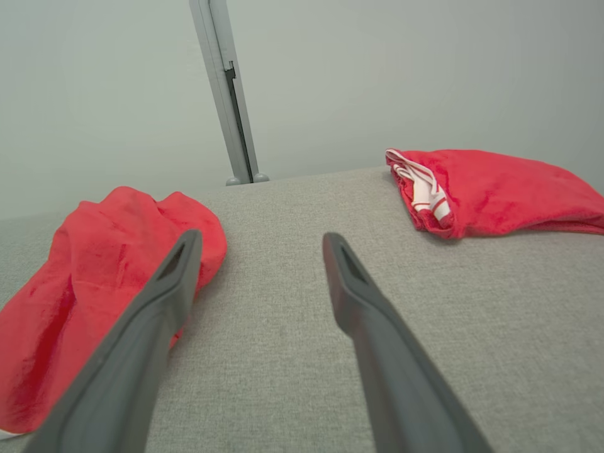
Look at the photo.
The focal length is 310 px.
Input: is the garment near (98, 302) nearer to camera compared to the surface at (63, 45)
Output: yep
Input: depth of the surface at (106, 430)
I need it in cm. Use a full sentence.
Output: In camera coordinates, the surface at (106, 430) has a depth of 4.8 centimeters.
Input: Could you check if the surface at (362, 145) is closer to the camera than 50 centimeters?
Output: nope
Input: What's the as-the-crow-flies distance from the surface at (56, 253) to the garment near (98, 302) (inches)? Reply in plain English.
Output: Straight-line distance, the surface at (56, 253) to the garment near (98, 302): 2.5 inches.
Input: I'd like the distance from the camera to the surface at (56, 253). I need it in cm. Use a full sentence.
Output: The depth of the surface at (56, 253) is 21.0 centimeters.
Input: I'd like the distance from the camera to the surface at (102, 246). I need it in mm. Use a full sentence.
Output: The camera sees the surface at (102, 246) at a depth of 207 millimeters.
